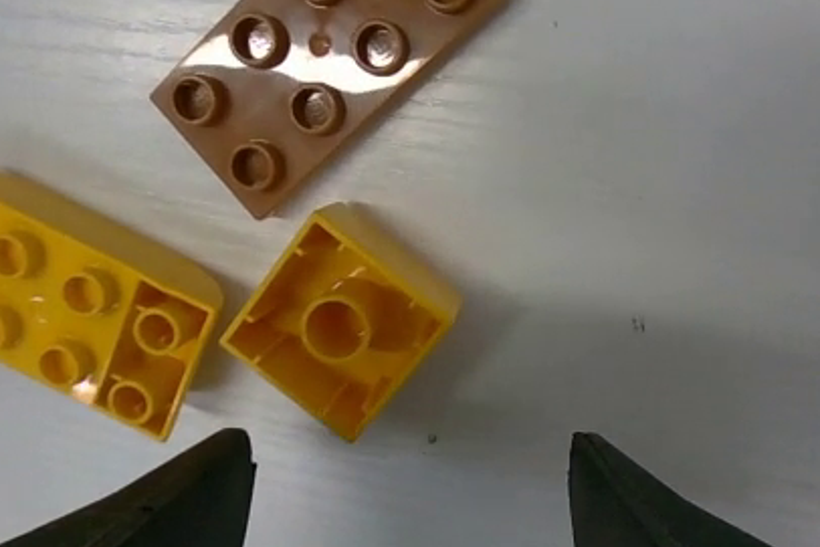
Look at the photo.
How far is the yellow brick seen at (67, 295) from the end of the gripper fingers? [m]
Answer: 0.071 metres
